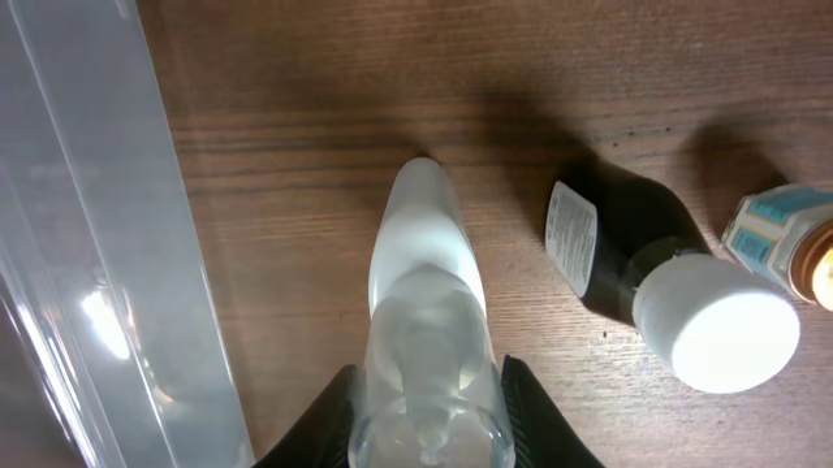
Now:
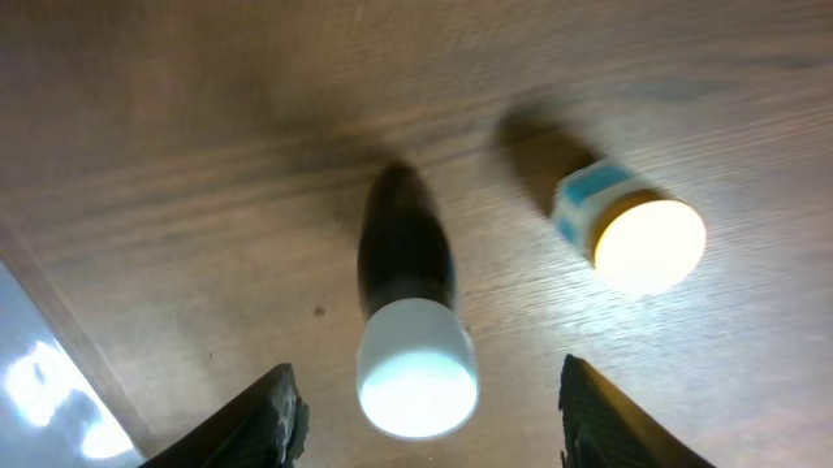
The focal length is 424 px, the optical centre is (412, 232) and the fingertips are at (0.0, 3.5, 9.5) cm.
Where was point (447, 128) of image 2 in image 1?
[646, 126]
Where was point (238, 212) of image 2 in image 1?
[425, 172]
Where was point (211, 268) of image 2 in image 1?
[370, 225]
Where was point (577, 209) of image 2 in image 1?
[775, 224]
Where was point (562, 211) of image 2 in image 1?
[745, 227]
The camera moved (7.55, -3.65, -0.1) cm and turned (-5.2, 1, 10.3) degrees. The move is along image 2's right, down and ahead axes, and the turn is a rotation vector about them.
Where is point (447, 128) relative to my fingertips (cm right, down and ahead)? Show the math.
Match in image 1: (646, 126)
Lens distortion: small
Corrected for the turn = (646, 126) rotated by (5.2, -1, -10.3) degrees = (617, 44)
Parallax in x = 617 - 447 = 170 px
Pixels from centre = 617 - 412 = 205 px
Depth = (focal length * move right - pixels from centre * move ahead) / parallax = (424 * 7.55 - 205 * (-0.1)) / 170 = (3201.2 - (-20.5)) / 170 = 3221.7 / 170 = 19.0 cm
Right of the camera = (x - centre x) * depth / focal length = (447 - 412) * 19.0 / 424 = 1.6 cm
Down from the camera = (y - centre y) * depth / focal length = (128 - 232) * 19.0 / 424 = -4.7 cm
From the fingertips = (right, down, depth) - fingertips = (1.6, -4.7, 19.0) - (0.0, 3.5, 9.5) = (1.6, -8.2, 9.5) cm
Is that point where the fingertips would close? no
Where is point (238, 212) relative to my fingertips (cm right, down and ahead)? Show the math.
Match in image 1: (425, 172)
Lens distortion: small
Corrected for the turn = (425, 172) rotated by (5.2, -1, -10.3) degrees = (403, 132)
Parallax in x = 403 - 238 = 165 px
Pixels from centre = 403 - 412 = -9 px
Depth = (focal length * move right - pixels from centre * move ahead) / parallax = (424 * 7.55 - (-9) * (-0.1)) / 165 = (3201.2 - 0.9) / 165 = 3200.3 / 165 = 19.4 cm
Right of the camera = (x - centre x) * depth / focal length = (238 - 412) * 19.4 / 424 = -8.0 cm
Down from the camera = (y - centre y) * depth / focal length = (212 - 232) * 19.4 / 424 = -0.9 cm
From the fingertips = (right, down, depth) - fingertips = (-8.0, -0.9, 19.4) - (0.0, 3.5, 9.5) = (-8.0, -4.4, 9.9) cm
Is that point where the fingertips would close? no
